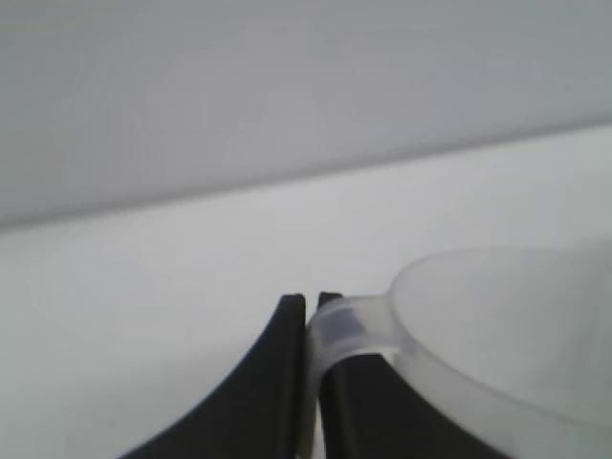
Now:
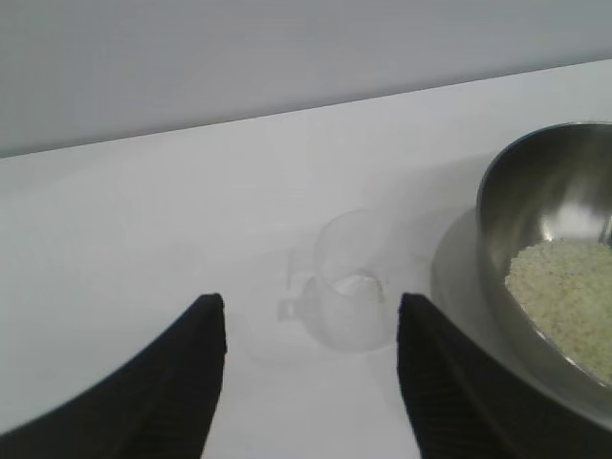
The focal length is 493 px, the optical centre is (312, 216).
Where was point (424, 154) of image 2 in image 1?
[547, 213]
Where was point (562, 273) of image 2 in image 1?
out of view
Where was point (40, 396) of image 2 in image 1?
out of view
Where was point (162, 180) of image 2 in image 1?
[97, 268]
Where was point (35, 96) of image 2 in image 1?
out of view
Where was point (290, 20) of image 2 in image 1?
[312, 18]
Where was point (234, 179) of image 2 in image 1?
[222, 262]
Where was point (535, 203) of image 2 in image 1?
out of view
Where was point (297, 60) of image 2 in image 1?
[326, 87]
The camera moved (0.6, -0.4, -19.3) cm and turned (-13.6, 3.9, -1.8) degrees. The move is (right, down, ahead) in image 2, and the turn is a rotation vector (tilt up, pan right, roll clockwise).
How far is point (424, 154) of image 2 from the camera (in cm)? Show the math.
Match in image 1: (547, 213)
Lens distortion: small
With the camera's turn undone = (547, 213) rotated by (13.6, -3.9, 1.8) degrees = (515, 102)
Shift in x = 515 - 424 = 91 px
Pixels from centre = 515 - 312 = 203 px
Depth = (focal length * move right - pixels from centre * move ahead) / shift = (493 * 0.6 - 203 * (-19.3)) / 91 = (295.8 - (-3917.9)) / 91 = 4213.7 / 91 = 46.3 cm
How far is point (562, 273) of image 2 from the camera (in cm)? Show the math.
Match in image 1: out of view, so can't triangulate
Depth ≈ 38.1 cm
